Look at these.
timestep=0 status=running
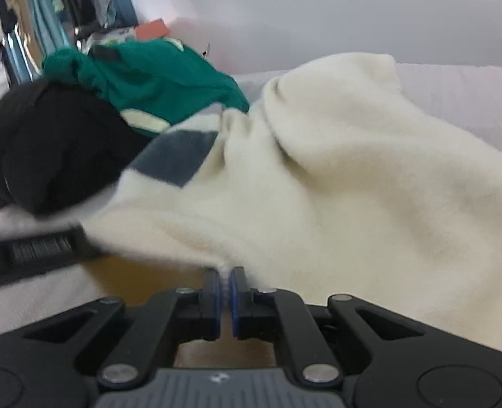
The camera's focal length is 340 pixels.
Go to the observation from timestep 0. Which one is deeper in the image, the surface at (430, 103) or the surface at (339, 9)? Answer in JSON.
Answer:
{"estimate": "surface at (339, 9)"}
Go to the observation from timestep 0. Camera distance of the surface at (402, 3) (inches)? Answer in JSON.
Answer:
{"estimate_in": 50.2}
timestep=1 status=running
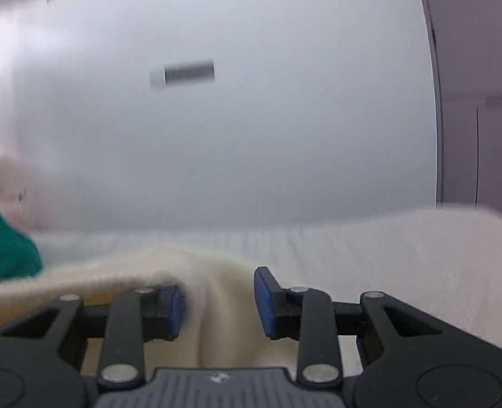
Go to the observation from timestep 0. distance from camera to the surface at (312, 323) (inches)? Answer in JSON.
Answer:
{"estimate_in": 3.1}
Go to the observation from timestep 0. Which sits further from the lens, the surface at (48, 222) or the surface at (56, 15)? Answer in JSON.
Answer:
{"estimate": "surface at (56, 15)"}
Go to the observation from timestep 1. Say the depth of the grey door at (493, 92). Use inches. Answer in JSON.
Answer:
{"estimate_in": 45.0}
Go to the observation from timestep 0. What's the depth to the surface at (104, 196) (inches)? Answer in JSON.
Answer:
{"estimate_in": 19.6}
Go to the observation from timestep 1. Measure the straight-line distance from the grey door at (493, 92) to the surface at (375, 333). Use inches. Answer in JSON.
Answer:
{"estimate_in": 61.8}
